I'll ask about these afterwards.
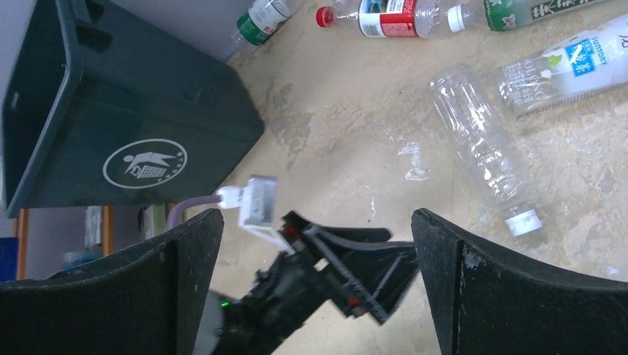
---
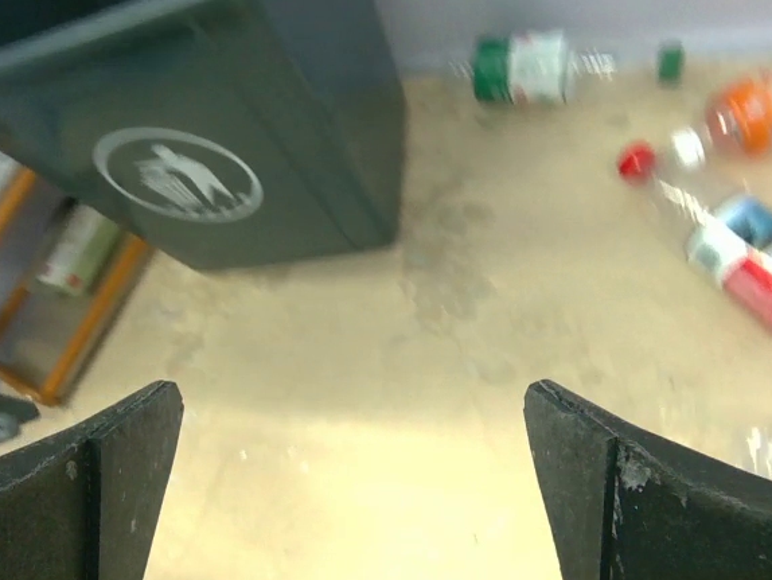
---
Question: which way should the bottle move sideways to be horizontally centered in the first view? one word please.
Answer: left

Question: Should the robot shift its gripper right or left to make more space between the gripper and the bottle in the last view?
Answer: left

